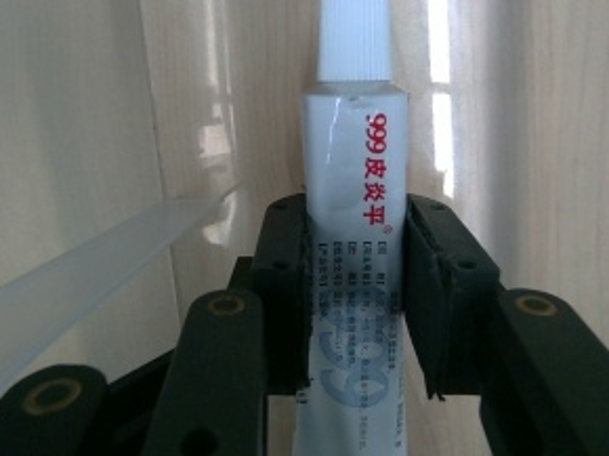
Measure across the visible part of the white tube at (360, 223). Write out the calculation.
Physical span ≈ 1.7 cm
Opposite edges: (309, 223), (404, 223)
Apparent span = 404 - 309 = 95 px
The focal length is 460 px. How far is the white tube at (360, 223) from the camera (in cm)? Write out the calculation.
Depth = focal length × physical span / apparent span = 460 × 1.7 / 95 = 8.2 cm
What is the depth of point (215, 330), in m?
0.064
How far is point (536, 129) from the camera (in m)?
0.118
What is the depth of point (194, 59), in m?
0.117
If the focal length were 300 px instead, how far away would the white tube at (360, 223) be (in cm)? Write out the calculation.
Depth = focal length × physical span / apparent span = 300 × 1.7 / 95 = 5.4 cm
